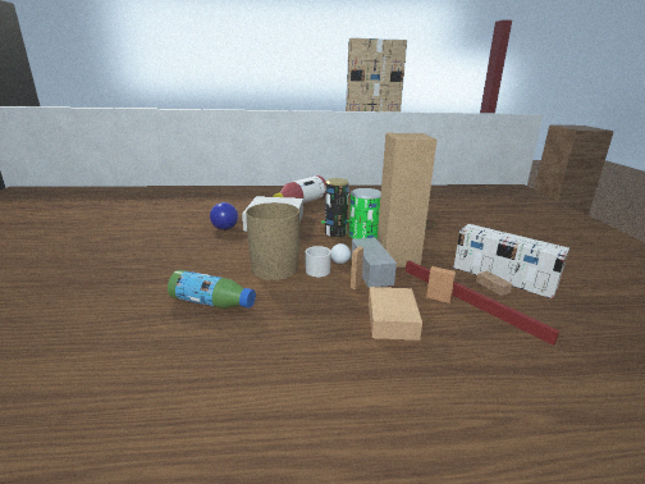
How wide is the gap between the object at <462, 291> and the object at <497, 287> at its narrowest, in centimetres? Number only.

5.8

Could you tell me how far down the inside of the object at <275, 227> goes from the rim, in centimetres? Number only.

11.5

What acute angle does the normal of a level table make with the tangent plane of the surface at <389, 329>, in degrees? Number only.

0

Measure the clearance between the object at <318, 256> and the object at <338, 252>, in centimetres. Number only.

1.2

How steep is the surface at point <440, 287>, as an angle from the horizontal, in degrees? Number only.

90

